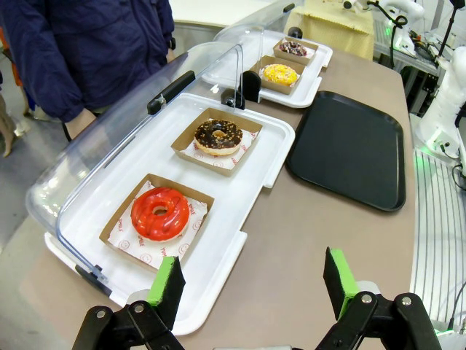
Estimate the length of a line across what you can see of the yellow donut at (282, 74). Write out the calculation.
Real span ≈ 9.4 cm
Opposite edges: (263, 69), (297, 78)
Span in pixels = √((297 − 263)² + (78 − 69)²) = 35 px
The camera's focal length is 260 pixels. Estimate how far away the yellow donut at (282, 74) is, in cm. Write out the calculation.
Depth = focal length × real span / span in pixels = 260 × 9.4 / 35 = 69.8 cm
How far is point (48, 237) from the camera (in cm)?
36.7
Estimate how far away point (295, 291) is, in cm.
35.7
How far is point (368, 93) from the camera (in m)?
0.709
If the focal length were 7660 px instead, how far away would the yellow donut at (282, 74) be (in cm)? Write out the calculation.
Depth = focal length × real span / span in pixels = 7660 × 9.4 / 35 = 2057.3 cm
